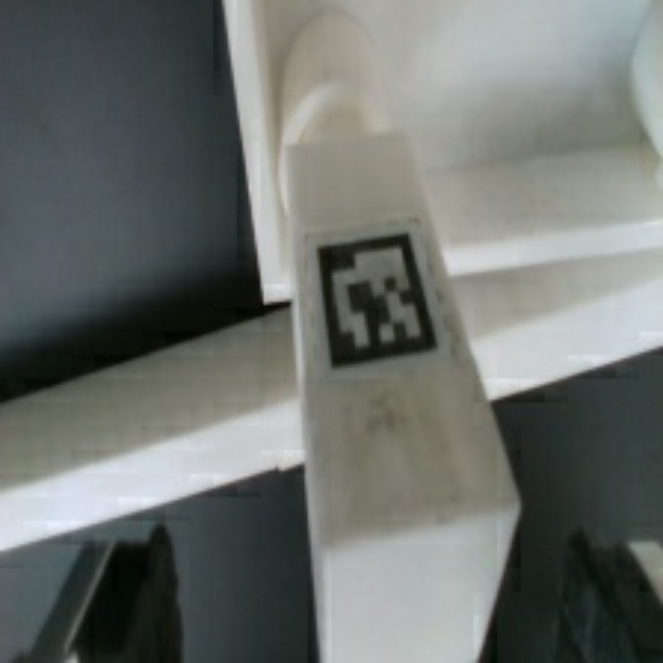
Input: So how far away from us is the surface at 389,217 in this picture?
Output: 3.9 inches
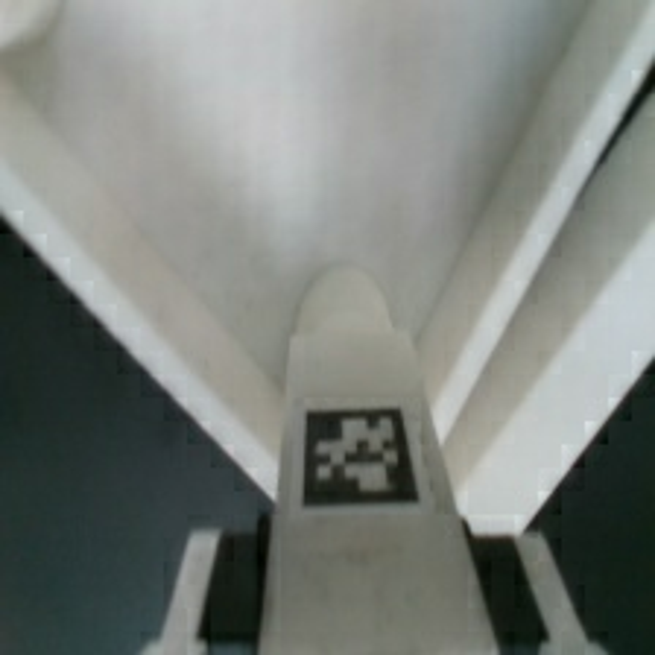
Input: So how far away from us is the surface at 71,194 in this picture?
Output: 5.0 inches
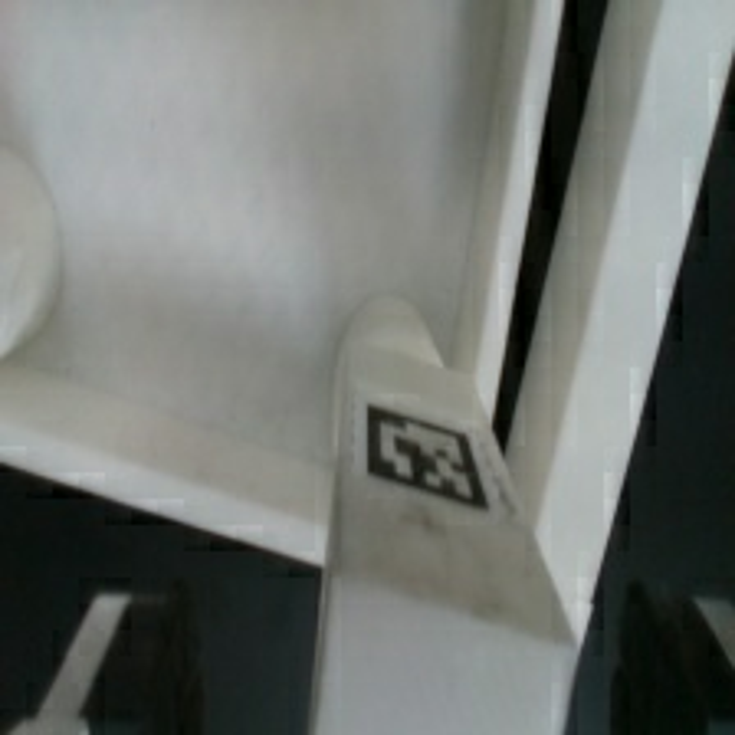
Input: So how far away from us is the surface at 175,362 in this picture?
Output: 6.2 inches
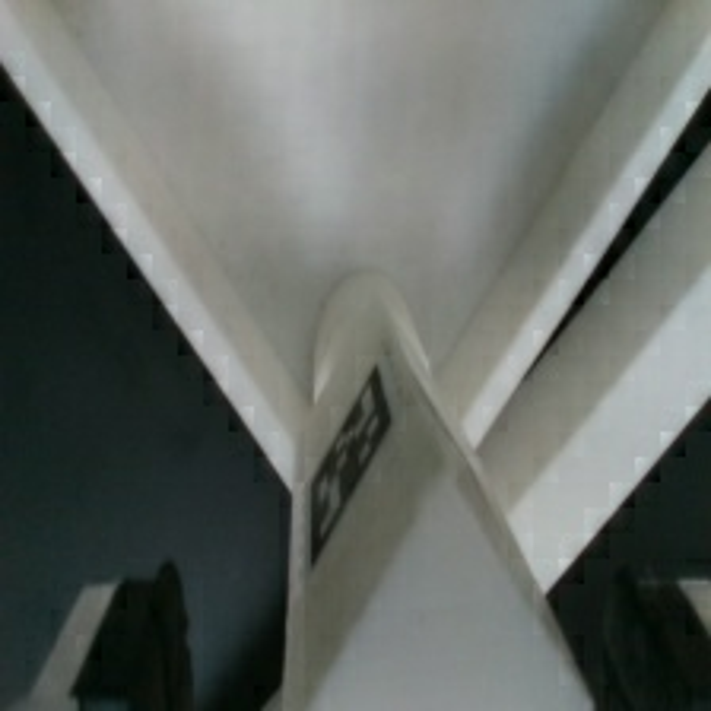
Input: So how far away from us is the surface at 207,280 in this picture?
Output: 5.8 inches
